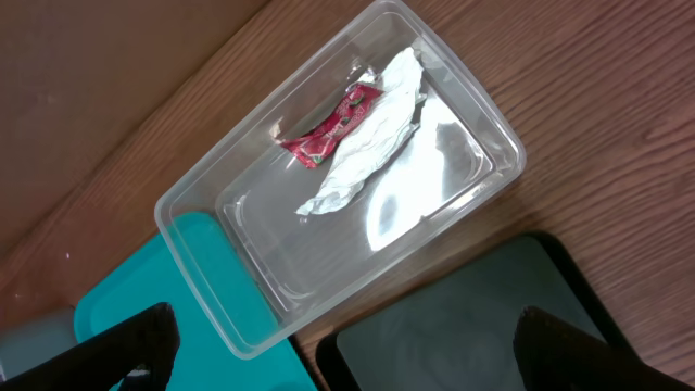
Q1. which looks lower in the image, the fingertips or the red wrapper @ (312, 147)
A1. The fingertips.

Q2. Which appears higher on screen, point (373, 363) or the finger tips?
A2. The finger tips.

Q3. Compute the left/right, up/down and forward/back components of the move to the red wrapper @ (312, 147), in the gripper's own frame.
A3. Left: 0.038 meters, down: 0.044 meters, forward: 0.306 meters.

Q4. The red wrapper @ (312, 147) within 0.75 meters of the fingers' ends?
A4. Yes.

